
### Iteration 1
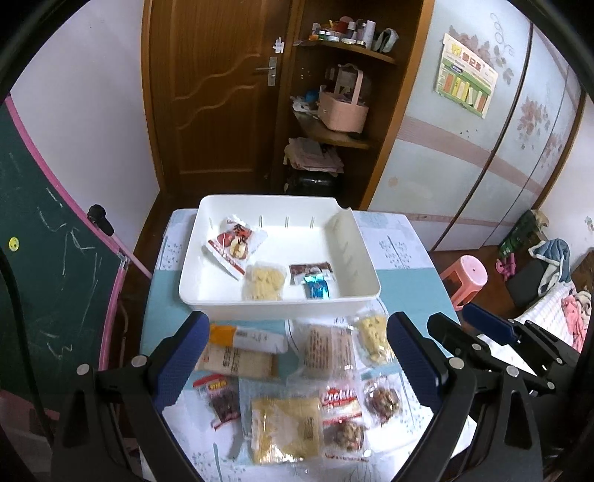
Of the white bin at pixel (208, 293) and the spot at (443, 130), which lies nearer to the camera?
white bin at pixel (208, 293)


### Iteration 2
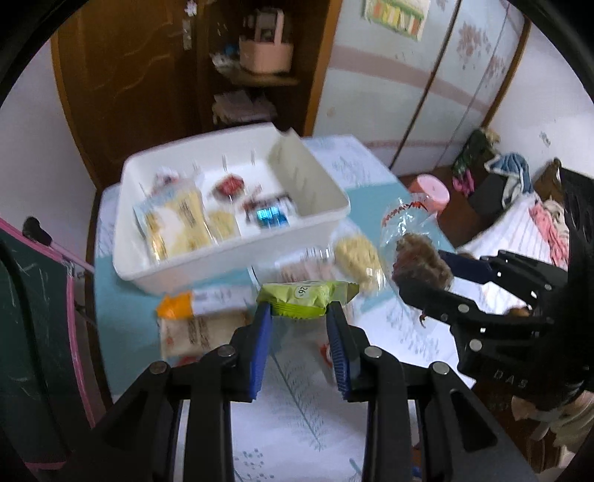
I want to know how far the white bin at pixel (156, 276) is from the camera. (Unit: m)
0.229

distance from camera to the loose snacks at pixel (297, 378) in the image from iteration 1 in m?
0.283

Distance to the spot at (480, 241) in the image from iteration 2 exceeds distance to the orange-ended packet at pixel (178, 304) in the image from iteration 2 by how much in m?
0.493


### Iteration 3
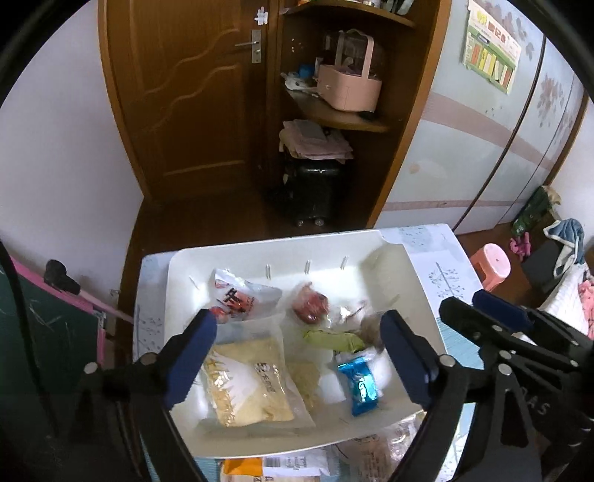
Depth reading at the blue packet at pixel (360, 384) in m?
0.242


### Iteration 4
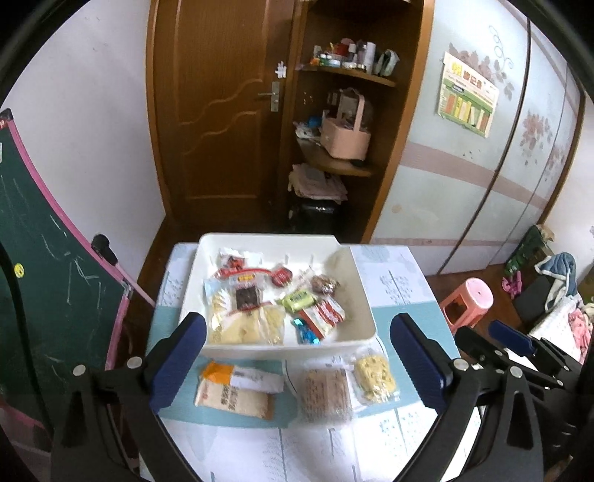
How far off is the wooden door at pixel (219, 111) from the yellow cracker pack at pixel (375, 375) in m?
1.421

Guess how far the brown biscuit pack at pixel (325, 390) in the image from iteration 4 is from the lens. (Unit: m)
0.294


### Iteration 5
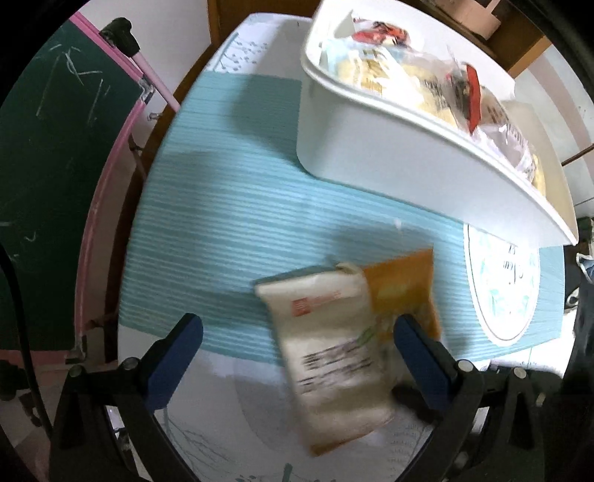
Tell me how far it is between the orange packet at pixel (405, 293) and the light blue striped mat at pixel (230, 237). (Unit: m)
0.110

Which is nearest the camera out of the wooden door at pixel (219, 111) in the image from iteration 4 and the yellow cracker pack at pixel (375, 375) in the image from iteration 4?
yellow cracker pack

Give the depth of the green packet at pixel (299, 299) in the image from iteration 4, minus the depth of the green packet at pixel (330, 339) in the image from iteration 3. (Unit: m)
0.172

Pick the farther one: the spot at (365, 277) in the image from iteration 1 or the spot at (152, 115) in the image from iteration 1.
spot at (152, 115) in the image from iteration 1

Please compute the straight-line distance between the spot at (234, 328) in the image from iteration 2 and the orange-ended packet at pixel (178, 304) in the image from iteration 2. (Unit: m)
0.075

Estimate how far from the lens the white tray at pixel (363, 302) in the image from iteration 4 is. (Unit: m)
0.382

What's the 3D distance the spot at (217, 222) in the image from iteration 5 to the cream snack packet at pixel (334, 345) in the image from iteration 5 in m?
0.103

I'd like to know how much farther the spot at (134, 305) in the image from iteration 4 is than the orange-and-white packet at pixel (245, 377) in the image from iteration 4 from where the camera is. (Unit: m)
0.700

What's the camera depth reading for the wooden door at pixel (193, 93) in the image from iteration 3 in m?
0.861

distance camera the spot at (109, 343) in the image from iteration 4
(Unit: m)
0.416

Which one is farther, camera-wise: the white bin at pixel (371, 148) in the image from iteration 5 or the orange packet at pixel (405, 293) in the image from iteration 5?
orange packet

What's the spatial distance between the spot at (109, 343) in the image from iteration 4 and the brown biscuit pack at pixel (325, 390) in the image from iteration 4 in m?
0.550

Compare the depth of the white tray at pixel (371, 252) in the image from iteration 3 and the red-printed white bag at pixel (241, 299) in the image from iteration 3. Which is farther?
white tray

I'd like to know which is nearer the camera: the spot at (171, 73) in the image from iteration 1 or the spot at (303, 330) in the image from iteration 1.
spot at (303, 330) in the image from iteration 1

